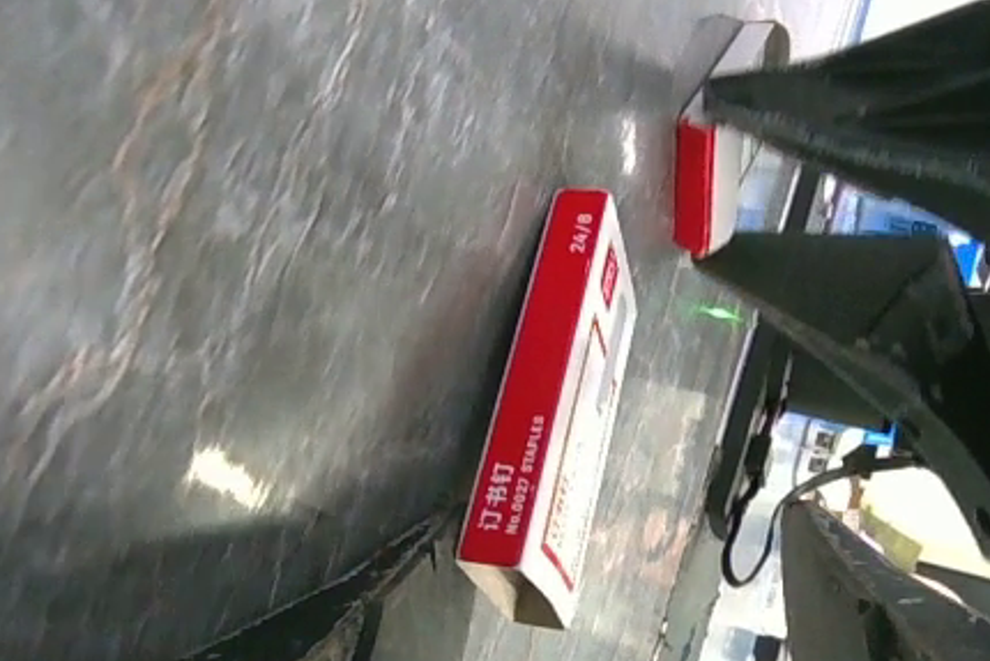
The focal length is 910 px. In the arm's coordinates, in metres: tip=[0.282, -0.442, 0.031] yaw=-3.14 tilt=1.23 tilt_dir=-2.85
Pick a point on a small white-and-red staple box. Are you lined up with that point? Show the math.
Small white-and-red staple box: at (528, 523)
Spot straight below the gripper: (476, 482)
Gap right in the image ≈ -0.023 m (measured parallel to the ground, though from here the point appears right of the landing spot)
Gap up in the image ≈ 0.017 m (measured parallel to the ground, though from here the point appears below the landing spot)
Image right, in the arm's axes = (cos(yaw), sin(yaw)) = (cos(-3.14), sin(-3.14)) = (-1.000, -0.002)
Image up, in the arm's axes = (-sin(yaw), cos(yaw)) = (0.002, -1.000)
Move = gap right × image right + gap up × image up = -0.023 × (-1.000, -0.002) + 0.017 × (0.002, -1.000) = (0.023, -0.017) m
Target = tip + move = (0.282, -0.442) + (0.023, -0.017) = (0.305, -0.459) m
Length of the move = √(0.023² + (-0.017)²) = 0.029 m
Lined up (within 0.02 m)? 0.029 ≥ 0.02, so no
